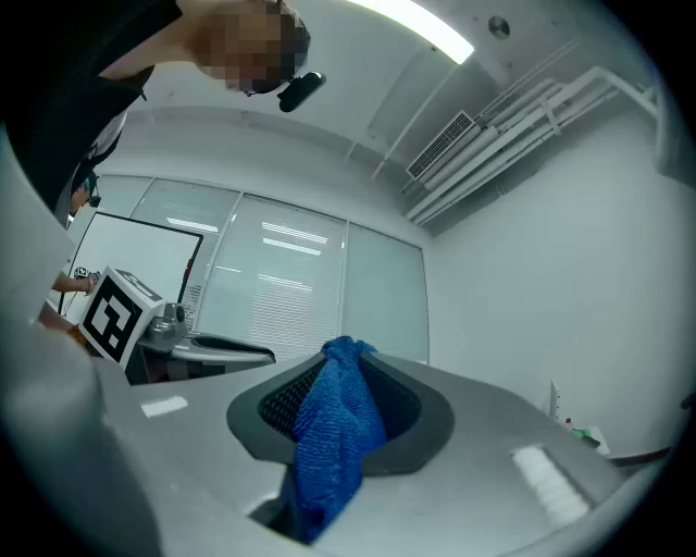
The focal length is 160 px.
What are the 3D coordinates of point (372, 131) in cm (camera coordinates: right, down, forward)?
(29.4, -167.6, 152.4)

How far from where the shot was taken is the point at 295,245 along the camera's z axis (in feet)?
4.41

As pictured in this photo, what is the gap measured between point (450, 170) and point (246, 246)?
2.03m

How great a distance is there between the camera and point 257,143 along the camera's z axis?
1.46 meters

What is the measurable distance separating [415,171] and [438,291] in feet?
4.63

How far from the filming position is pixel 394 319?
1.53m

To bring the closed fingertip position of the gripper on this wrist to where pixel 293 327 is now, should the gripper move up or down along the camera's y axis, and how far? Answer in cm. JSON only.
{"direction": "down", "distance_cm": 32.8}

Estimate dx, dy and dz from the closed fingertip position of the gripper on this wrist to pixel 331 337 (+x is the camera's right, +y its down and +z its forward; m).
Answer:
(-0.117, 0.432, 1.136)

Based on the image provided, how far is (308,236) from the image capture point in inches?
55.92

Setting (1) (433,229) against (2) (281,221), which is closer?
(2) (281,221)

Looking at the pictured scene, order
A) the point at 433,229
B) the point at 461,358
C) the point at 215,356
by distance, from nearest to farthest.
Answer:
the point at 215,356
the point at 461,358
the point at 433,229

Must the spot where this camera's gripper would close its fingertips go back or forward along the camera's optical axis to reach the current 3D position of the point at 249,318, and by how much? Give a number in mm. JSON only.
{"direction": "forward", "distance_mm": 933}

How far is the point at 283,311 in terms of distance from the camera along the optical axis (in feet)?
3.78

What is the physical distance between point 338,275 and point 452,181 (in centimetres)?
151.6

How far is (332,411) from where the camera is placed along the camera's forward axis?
0.06 metres

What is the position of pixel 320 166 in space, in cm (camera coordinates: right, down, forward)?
(-31.2, -127.7, 170.5)

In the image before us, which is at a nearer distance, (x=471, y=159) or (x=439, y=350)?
(x=471, y=159)

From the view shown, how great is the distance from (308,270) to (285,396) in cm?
130.3

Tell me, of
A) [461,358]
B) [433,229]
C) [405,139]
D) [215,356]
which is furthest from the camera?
[433,229]

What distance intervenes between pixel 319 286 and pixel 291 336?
17.44 inches

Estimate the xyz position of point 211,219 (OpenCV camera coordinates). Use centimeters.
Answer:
(-111.7, -47.0, 109.0)

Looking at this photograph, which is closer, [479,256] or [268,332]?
[268,332]

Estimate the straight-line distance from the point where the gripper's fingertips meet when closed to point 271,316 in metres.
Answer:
1.16

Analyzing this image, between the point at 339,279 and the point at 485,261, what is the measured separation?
1489mm

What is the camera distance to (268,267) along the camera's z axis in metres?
1.20

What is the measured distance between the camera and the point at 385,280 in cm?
161.9

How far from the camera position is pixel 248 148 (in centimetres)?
139.9
